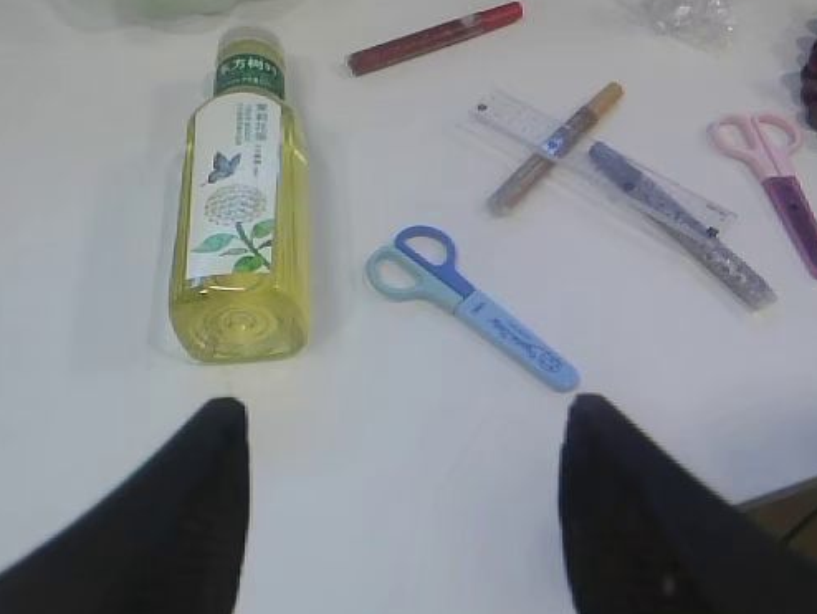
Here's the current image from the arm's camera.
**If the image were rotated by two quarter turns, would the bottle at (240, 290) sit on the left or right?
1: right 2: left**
1

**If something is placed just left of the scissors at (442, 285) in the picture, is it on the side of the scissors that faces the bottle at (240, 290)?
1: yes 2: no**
1

